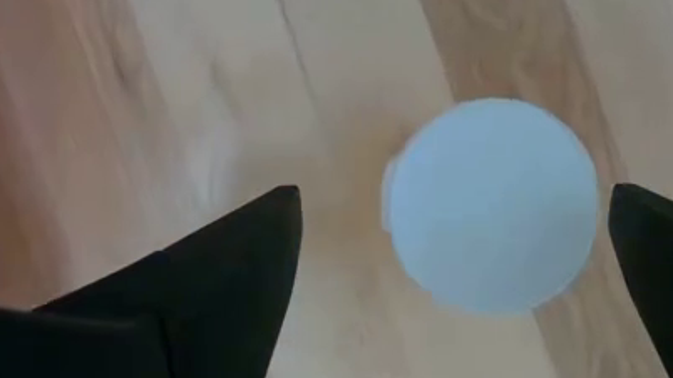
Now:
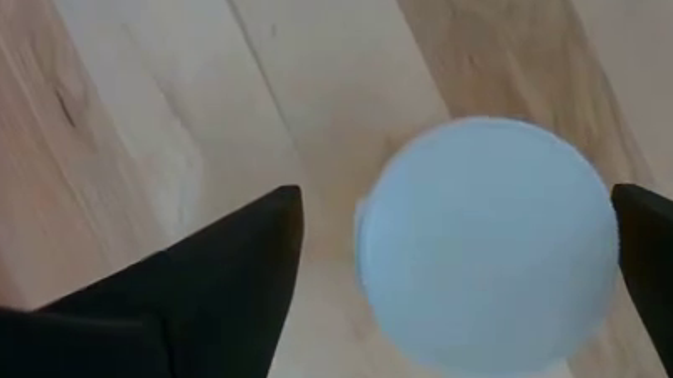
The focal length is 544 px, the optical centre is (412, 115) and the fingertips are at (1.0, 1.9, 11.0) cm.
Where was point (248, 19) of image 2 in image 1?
[291, 12]
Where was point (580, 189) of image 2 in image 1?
[572, 166]
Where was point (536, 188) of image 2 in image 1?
[536, 161]
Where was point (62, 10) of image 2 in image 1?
out of view
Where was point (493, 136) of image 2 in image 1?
[504, 116]
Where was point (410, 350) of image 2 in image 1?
[425, 284]
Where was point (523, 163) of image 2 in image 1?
[527, 140]
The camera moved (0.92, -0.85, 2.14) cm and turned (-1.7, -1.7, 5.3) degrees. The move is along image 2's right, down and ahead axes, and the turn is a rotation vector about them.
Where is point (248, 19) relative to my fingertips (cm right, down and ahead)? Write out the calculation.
In image 1: (291, 12)
Lens distortion: small
Corrected for the turn = (291, 12) rotated by (1.7, 1.7, -5.3) degrees = (297, 7)
Parallax in x = 297 − 248 = 49 px
Pixels from centre = 297 − 412 = -115 px
Depth = (focal length × move right − pixels from centre × move ahead) ÷ parallax = (544 × 0.92 − (-115) × 2.14) ÷ 49 = (500.48 − (-246.1)) ÷ 49 = 746.58 ÷ 49 = 15.2 cm
Right of the camera = (x − centre x) × depth ÷ focal length = (248 − 412) × 15.2 ÷ 544 = -4.6 cm
Down from the camera = (y − centre y) × depth ÷ focal length = (19 − 115) × 15.2 ÷ 544 = -2.7 cm
From the fingertips = (right, down, depth) − fingertips = (-4.6, -2.7, 15.2) − (1.0, 1.9, 11.0) = (-5.6, -4.6, 4.2) cm
Between the fingers? no
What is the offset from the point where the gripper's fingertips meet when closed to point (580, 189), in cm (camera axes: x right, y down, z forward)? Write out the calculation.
In image 1: (572, 166)
Lens distortion: small
Corrected for the turn = (572, 166) rotated by (1.7, 1.7, -5.3) degrees = (593, 134)
Parallax in y = 134 − 189 = -55 px
Pixels from centre = 134 − 115 = 19 px
Depth = (focal length × move down − pixels from centre × move ahead) ÷ parallax = (544 × (-0.85) − 19 × 2.14) ÷ (-55) = (-462.4 − 40.66) ÷ (-55) = -503.06 ÷ (-55) = 9.1 cm
Right of the camera = (x − centre x) × depth ÷ focal length = (580 − 412) × 9.1 ÷ 544 = 2.8 cm
Down from the camera = (y − centre y) × depth ÷ focal length = (189 − 115) × 9.1 ÷ 544 = 1.2 cm
From the fingertips = (right, down, depth) − fingertips = (2.8, 1.2, 9.1) − (1.0, 1.9, 11.0) = (1.8, -0.7, -1.9) cm
Between the fingers? maybe
